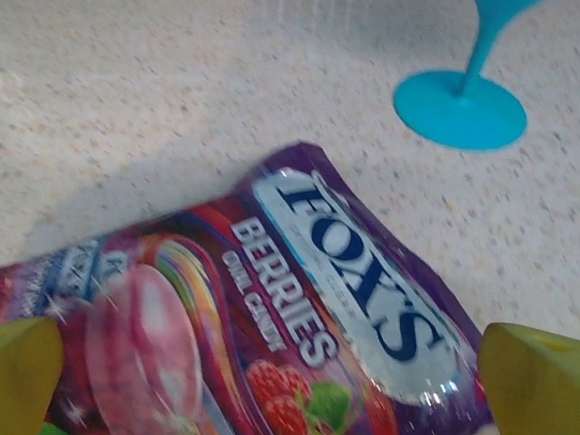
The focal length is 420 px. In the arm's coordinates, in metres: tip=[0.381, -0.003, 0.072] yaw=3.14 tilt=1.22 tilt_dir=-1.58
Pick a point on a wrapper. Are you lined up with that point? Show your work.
Wrapper: at (273, 310)
Spot straight below the gripper: (267, 391)
Error right in the picture ≈ 0.002 m
Error up in the picture ≈ 0.023 m
Picture right, in the arm's axes = (cos(yaw), sin(yaw)) = (cos(3.14), sin(3.14)) = (-1.000, 0.002)
Picture up, in the arm's axes = (-sin(yaw), cos(yaw)) = (-0.002, -1.000)
Move = error right · picture right + error up · picture up = 0.002 · (-1.000, 0.002) + 0.023 · (-0.002, -1.000) = (-0.002, -0.023) m
Target = tip + move = (0.381, -0.003) + (-0.002, -0.023) = (0.379, -0.026) m
Distance to move = √((-0.002)² + (-0.023)²) = 0.023 m
Lined up (within 0.02 m)? 0.023 ≥ 0.02, so no
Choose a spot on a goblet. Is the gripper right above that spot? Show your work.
Goblet: at (461, 111)
Spot straight below the gripper: (267, 391)
Error right in the picture ≈ 0.111 m
Error up in the picture ≈ 0.158 m
Picture right, in the arm's axes = (cos(yaw), sin(yaw)) = (cos(3.14), sin(3.14)) = (-1.000, 0.002)
Picture up, in the arm's axes = (-sin(yaw), cos(yaw)) = (-0.002, -1.000)
Move = error right · picture right + error up · picture up = 0.111 · (-1.000, 0.002) + 0.158 · (-0.002, -1.000) = (-0.111, -0.158) m
Target = tip + move = (0.381, -0.003) + (-0.111, -0.158) = (0.270, -0.161) m
Distance to move = √((-0.111)² + (-0.158)²) = 0.193 m
Lined up (within 0.02 m)? 0.193 ≥ 0.02, so no
